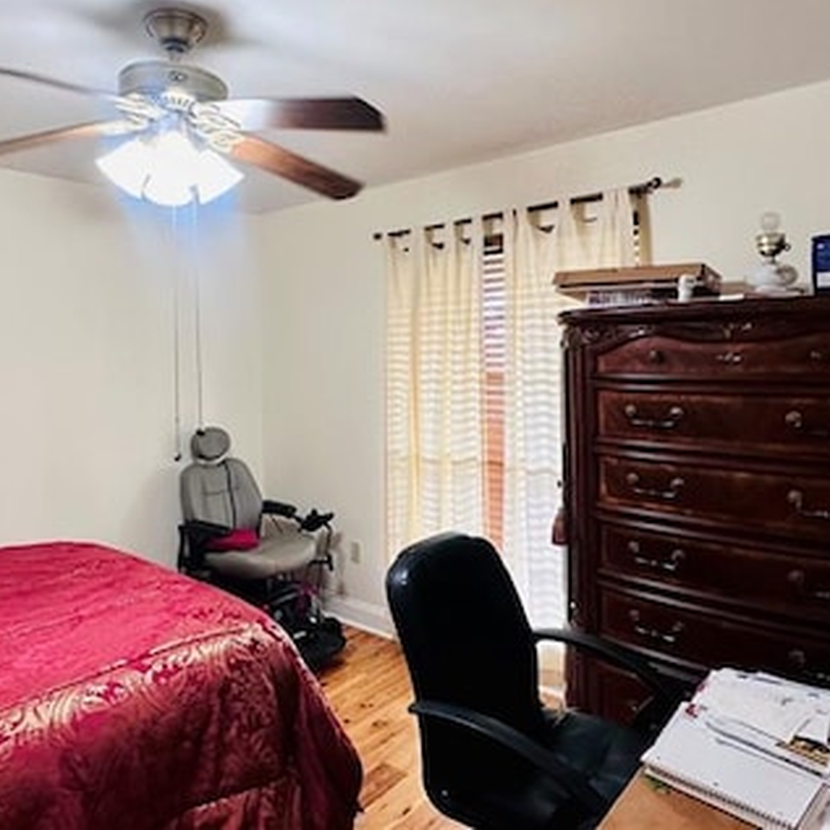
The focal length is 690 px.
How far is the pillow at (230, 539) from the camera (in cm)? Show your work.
Endpoints: (206, 545), (261, 539)
True size ≈ 27.7 cm
Apparent size = √((261 − 206)² + (545 − 539)²) = 55 px
Distance from the camera = focal length × true size / apparent size = 690 × 27.7 / 55 = 347.5 cm
